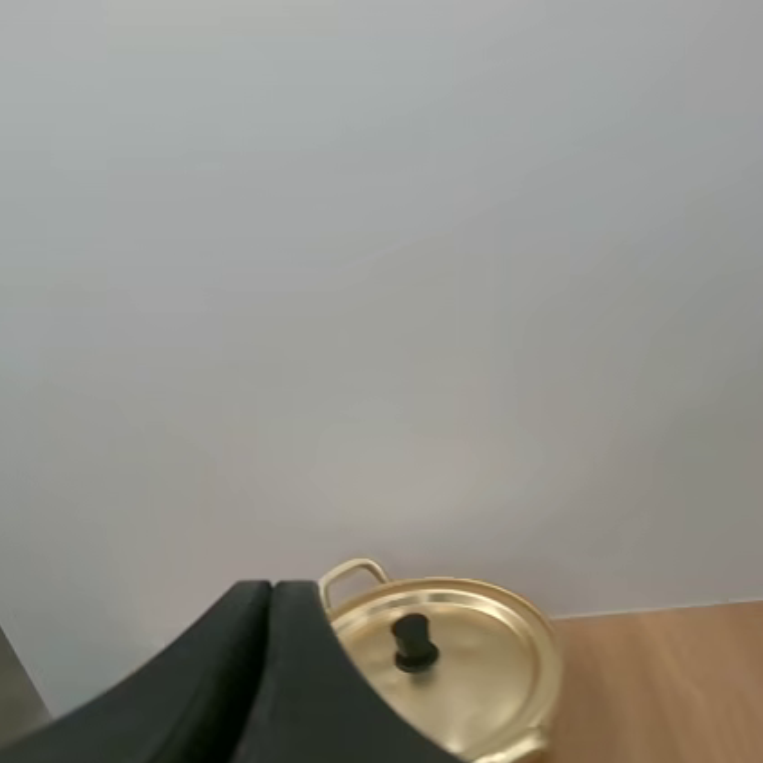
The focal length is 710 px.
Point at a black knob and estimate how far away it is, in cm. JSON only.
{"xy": [411, 640], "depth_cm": 41.1}
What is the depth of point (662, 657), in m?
0.48
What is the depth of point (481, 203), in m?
0.41
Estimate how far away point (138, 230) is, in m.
0.45
